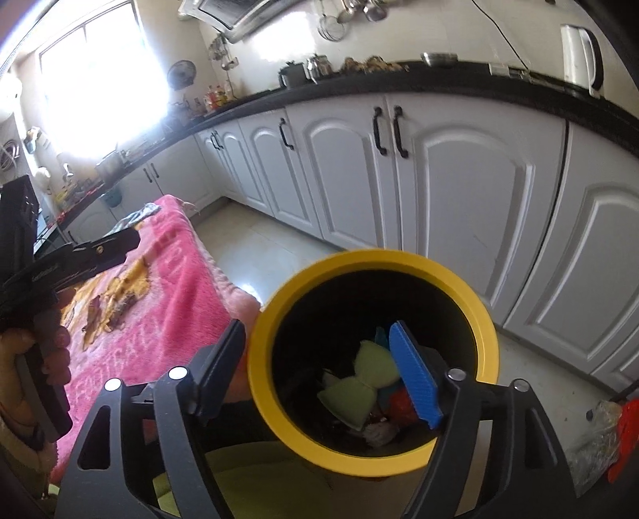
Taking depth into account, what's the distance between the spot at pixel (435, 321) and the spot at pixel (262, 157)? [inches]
39.4 inches
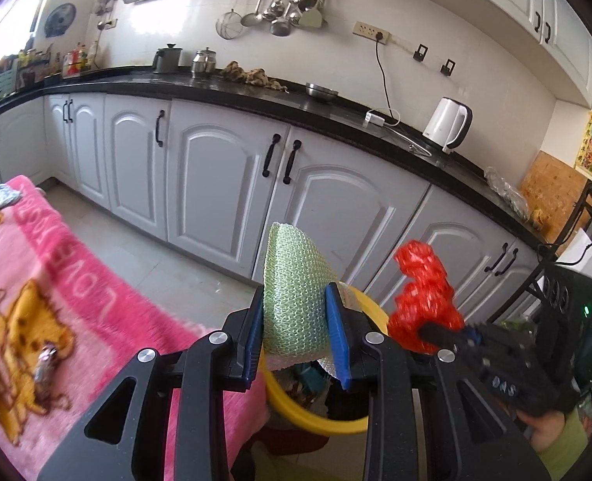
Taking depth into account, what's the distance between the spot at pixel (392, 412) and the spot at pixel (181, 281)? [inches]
40.2 inches
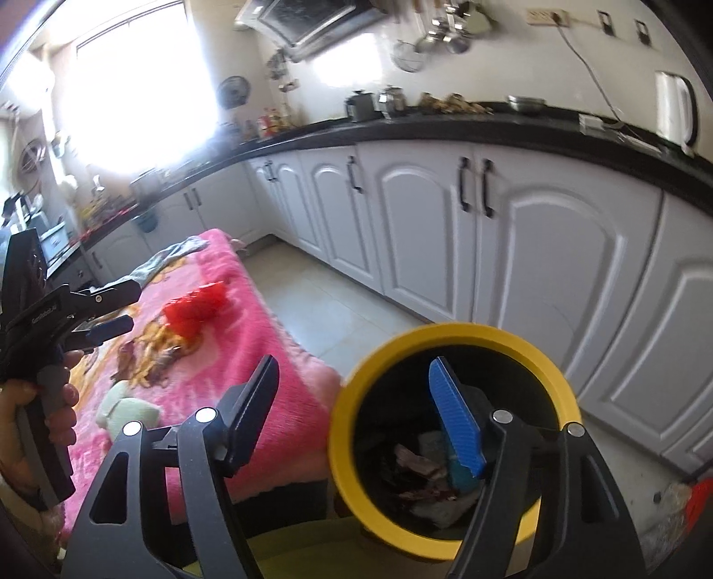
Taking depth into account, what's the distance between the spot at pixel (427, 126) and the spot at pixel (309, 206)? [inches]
31.4 inches
